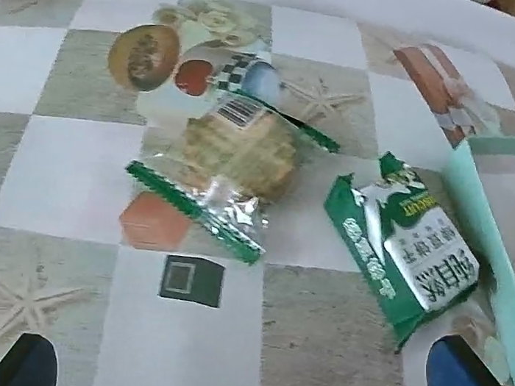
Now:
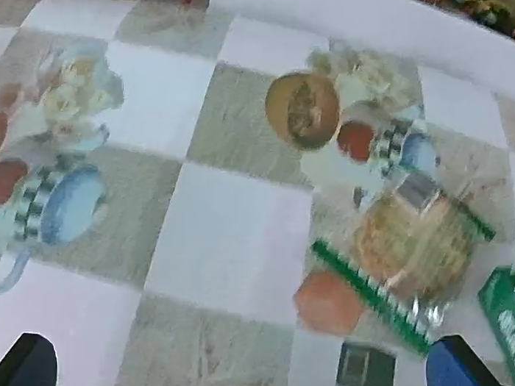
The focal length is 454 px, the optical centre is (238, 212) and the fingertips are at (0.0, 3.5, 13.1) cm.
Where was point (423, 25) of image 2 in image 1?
out of view
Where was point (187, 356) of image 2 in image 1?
[20, 275]
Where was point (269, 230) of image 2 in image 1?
[100, 163]
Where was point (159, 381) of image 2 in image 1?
out of view
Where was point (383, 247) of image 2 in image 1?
[198, 162]
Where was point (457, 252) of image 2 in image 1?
[282, 161]
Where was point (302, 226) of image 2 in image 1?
[132, 156]
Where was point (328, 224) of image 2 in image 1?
[158, 152]
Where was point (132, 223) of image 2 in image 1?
out of view
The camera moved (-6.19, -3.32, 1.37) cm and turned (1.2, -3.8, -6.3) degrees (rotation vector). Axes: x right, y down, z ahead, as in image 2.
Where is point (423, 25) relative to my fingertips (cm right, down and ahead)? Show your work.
Same point in image 1: out of view, so can't triangulate
Depth by eye ≈ 27.4 cm
Right of the camera ≈ 12.7 cm
Down from the camera ≈ -12.8 cm
Offset = (right, down, depth) - fingertips = (12.7, -12.8, 27.4) - (0.0, 3.5, 13.1) = (12.7, -16.3, 14.3) cm
Is that point where the fingertips would close? no
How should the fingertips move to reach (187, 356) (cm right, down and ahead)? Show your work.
Same point in image 1: (20, 275)
Lens distortion: too large to triangulate
Depth by eye ≈ 16.2 cm
Right of the camera ≈ -1.9 cm
Down from the camera ≈ 5.4 cm
Offset = (right, down, depth) - fingertips = (-1.9, 5.4, 16.2) - (0.0, 3.5, 13.1) = (-1.9, 1.9, 3.1) cm
Is that point where the fingertips would close? no
